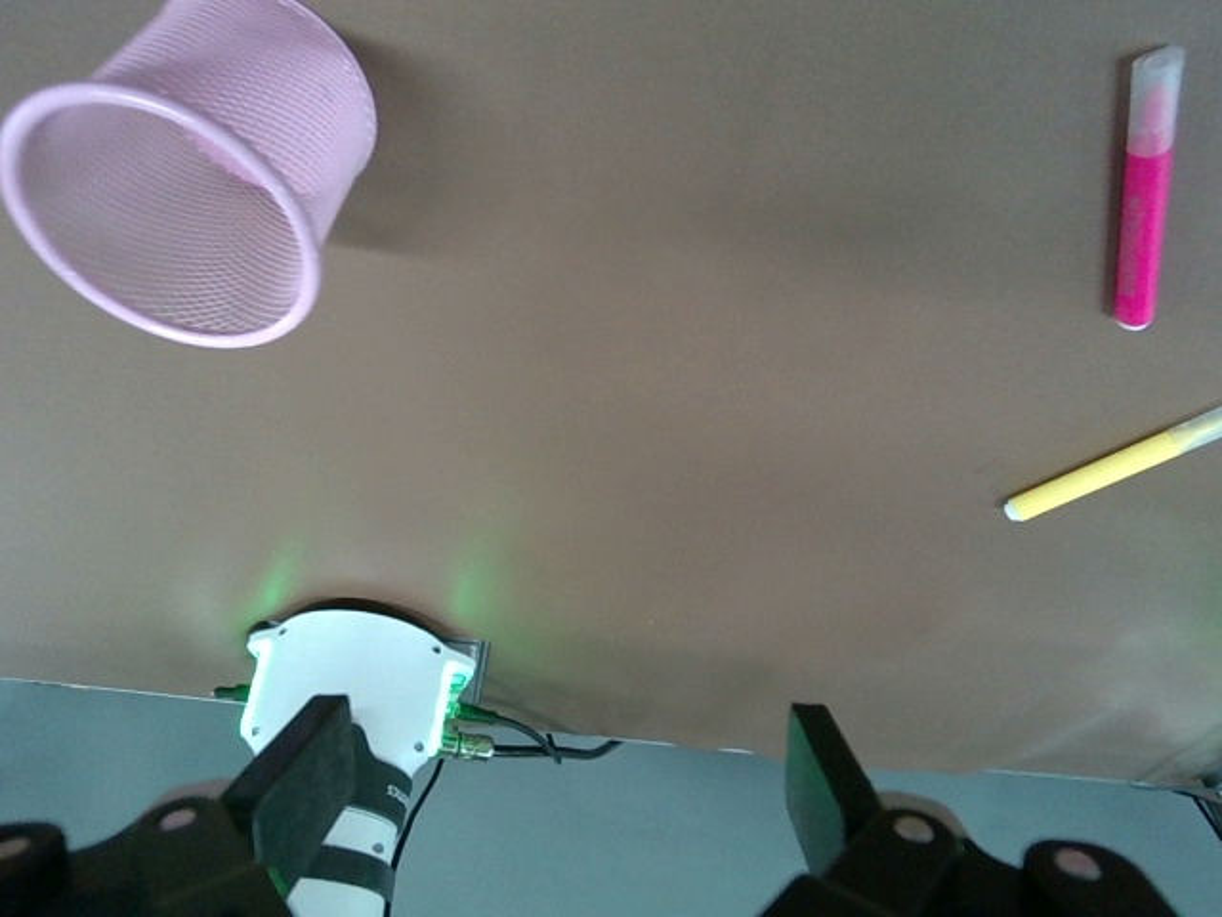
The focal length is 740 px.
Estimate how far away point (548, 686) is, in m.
0.704
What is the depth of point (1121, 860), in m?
0.097
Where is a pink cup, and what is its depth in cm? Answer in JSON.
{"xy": [193, 172], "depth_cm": 29.4}
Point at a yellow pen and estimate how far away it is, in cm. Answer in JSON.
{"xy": [1117, 469], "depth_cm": 42.9}
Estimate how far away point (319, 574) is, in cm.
55.5
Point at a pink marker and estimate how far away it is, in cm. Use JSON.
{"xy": [1144, 190], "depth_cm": 29.7}
